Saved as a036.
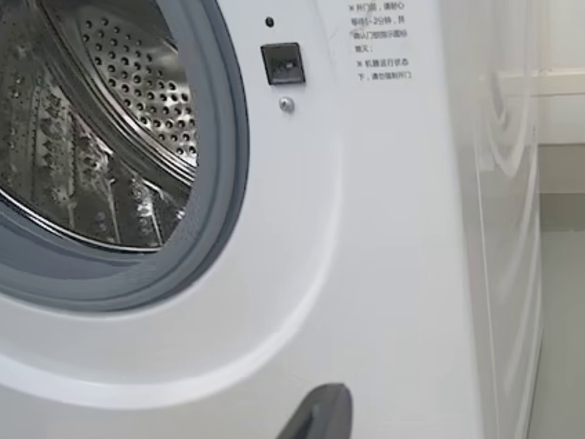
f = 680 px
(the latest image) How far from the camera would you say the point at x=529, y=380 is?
approx. 661 mm

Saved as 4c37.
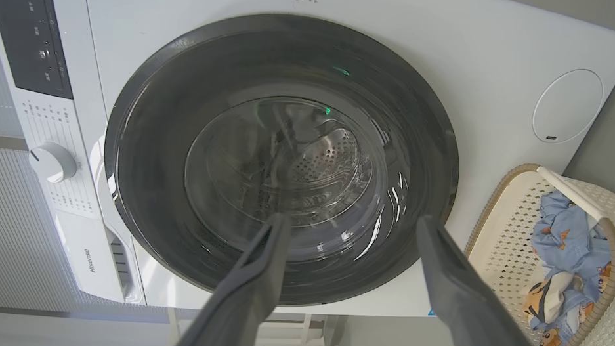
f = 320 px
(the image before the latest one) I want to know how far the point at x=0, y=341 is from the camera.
approx. 587 mm

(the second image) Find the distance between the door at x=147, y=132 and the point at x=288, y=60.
approx. 183 mm

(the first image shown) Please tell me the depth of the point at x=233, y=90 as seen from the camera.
approx. 409 mm

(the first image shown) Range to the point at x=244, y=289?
approx. 474 mm

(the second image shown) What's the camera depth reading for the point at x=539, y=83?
approx. 389 mm

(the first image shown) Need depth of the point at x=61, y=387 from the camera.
approx. 579 mm

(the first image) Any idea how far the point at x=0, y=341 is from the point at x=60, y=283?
approx. 93 mm

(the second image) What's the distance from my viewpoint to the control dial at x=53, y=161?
approx. 447 mm

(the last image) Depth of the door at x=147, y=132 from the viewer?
approx. 391 mm

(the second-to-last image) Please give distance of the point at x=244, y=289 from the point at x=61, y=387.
approx. 200 mm

